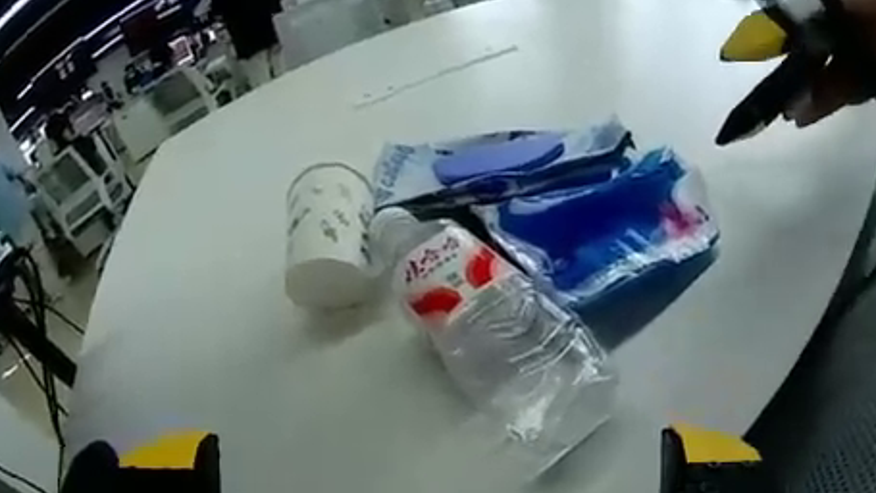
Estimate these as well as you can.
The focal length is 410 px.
**Question:** Assuming the white paper cup and the long thin strip were identical in real size, which would cover more pixels, the white paper cup or the long thin strip?
**Answer:** the white paper cup

**Question:** Using the usual image convention with the origin at the top-left corner, which has a smaller row index: the white paper cup or the long thin strip?
**Answer:** the long thin strip

**Question:** If a robot cleared objects in order of distance from the camera, nearest first, would the long thin strip be cleared before the white paper cup?
**Answer:** no

